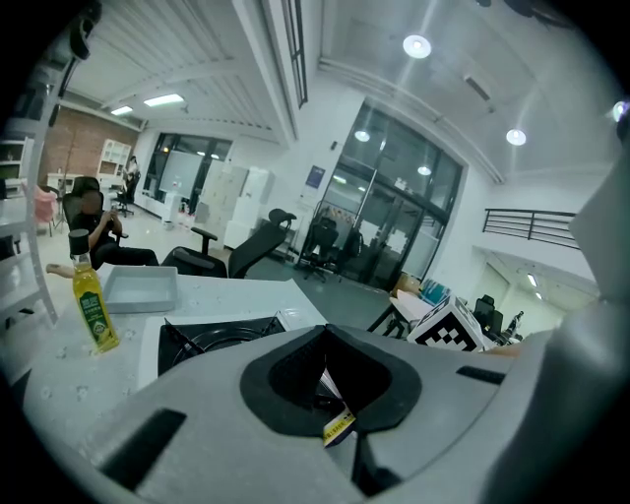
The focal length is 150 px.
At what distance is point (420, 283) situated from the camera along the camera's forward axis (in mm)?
3797

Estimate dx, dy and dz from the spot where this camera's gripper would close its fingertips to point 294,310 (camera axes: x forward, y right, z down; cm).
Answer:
(22.8, -7.0, 8.4)

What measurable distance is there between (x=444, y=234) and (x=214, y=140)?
6.823 m

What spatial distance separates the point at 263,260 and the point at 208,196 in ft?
5.837

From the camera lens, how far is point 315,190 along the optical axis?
300.2cm

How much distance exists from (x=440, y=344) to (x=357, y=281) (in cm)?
370.0

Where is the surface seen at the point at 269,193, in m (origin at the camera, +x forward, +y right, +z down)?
(2.917, -1.087, -1.247)

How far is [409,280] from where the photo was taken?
3.304 m

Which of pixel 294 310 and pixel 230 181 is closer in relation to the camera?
pixel 294 310

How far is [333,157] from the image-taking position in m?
2.904

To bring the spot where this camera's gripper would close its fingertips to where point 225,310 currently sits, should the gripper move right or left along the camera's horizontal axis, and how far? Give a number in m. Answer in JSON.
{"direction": "left", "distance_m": 0.261}

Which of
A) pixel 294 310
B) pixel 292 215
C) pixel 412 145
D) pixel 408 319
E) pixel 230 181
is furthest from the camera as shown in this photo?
pixel 412 145

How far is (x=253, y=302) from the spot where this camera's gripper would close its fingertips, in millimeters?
392

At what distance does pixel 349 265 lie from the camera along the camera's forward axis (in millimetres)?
3573

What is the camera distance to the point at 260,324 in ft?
0.833

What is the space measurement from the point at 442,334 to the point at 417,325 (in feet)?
0.125

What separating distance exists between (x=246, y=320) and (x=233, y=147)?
13.038ft

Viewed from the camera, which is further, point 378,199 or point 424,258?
point 424,258

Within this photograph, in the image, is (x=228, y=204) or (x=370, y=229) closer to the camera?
(x=228, y=204)

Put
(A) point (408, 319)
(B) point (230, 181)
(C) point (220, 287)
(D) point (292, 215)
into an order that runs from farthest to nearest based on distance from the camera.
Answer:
1. (B) point (230, 181)
2. (D) point (292, 215)
3. (A) point (408, 319)
4. (C) point (220, 287)

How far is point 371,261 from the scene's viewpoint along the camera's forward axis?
142.32 inches

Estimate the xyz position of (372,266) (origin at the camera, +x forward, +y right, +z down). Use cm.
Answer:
(364.2, 130.0, 34.5)

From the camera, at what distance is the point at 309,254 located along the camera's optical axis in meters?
2.681

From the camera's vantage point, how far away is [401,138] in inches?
121.18

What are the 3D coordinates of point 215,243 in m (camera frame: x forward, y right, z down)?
(2.666, -2.158, -0.184)

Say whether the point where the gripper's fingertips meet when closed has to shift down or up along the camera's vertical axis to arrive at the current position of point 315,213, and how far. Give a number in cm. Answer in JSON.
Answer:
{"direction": "up", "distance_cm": 89.1}

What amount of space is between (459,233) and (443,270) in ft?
3.726
